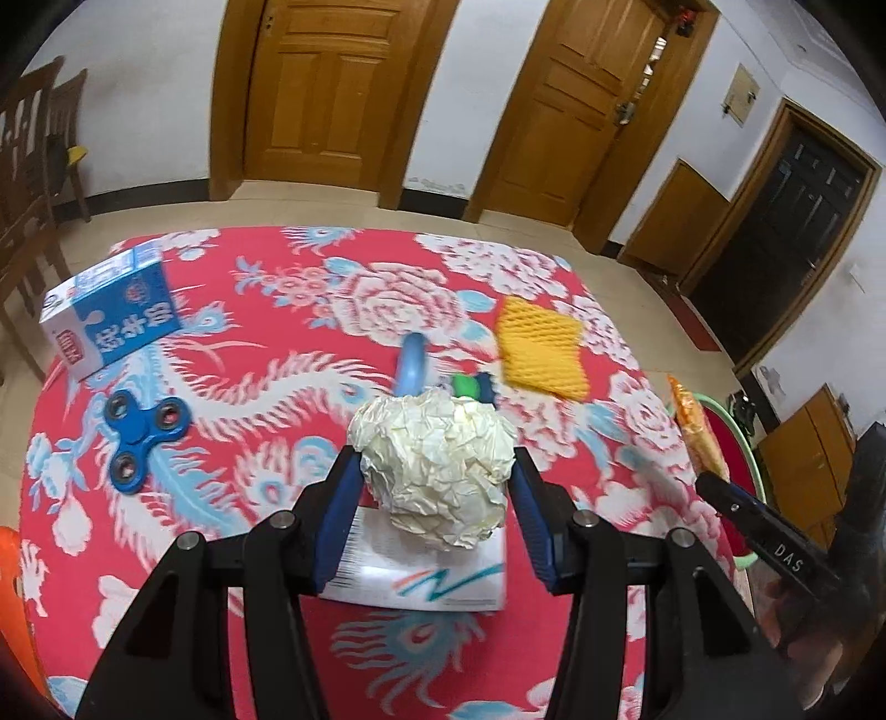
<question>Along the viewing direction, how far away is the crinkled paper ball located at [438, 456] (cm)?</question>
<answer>Somewhere near 9.8 cm.</answer>
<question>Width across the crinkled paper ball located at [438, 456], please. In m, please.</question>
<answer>About 0.048 m, judging by the image.</answer>
